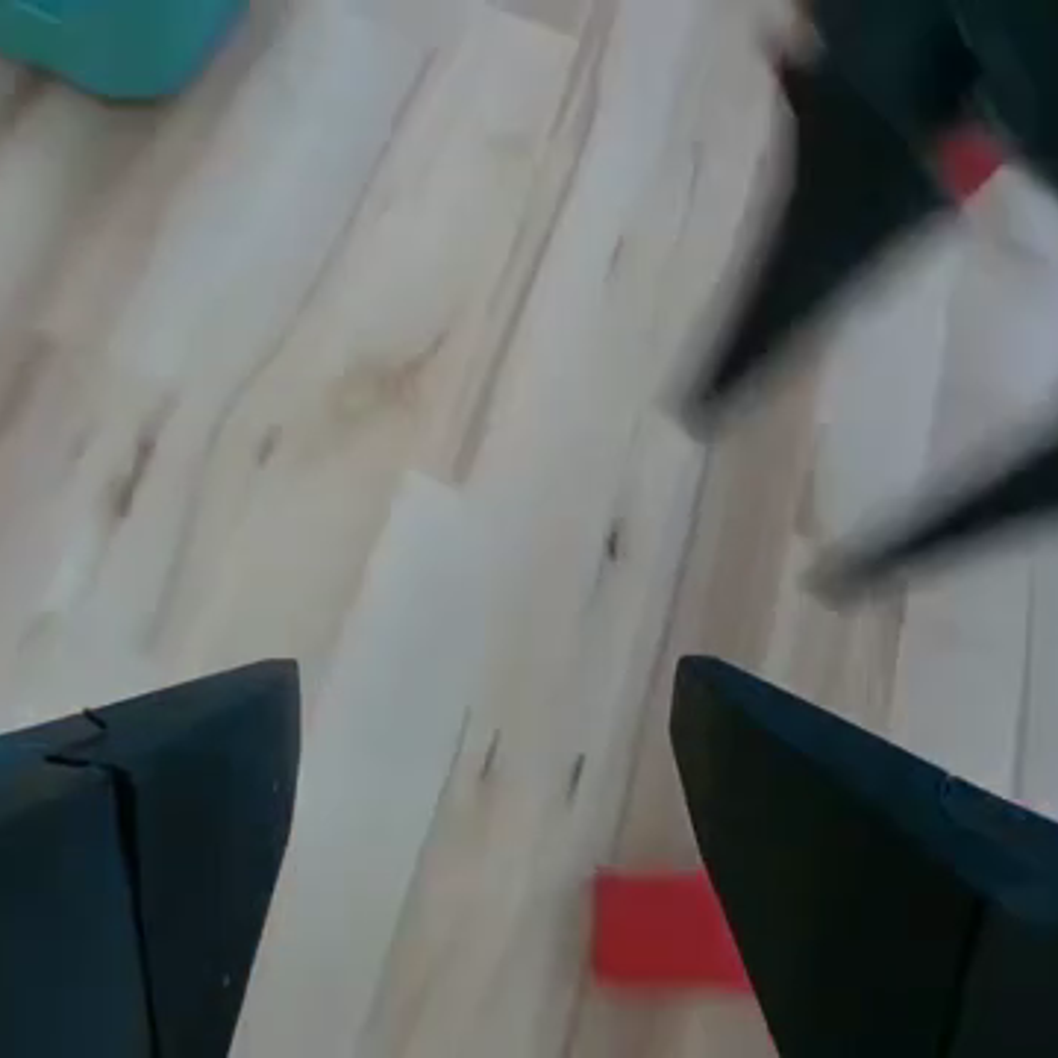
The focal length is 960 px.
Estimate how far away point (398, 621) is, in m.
0.299
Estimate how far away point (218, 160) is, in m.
0.353
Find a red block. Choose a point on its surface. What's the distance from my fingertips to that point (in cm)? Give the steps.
Where the fingertips would meet: pixel (488, 705), depth ≈ 11.0 cm
Red block: pixel (662, 930), depth ≈ 26.3 cm
Ahead = object depth − fingertip depth = 26.3 − 11.0 = 15.3 cm
Right of the fingertips ≈ 6.2 cm
Down from the fingertips ≈ 8.9 cm
Total distance = √(ahead² + right² + down²) = √(15.3² + 6.2² + 8.9²) = 18.8 cm
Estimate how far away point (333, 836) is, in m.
0.274
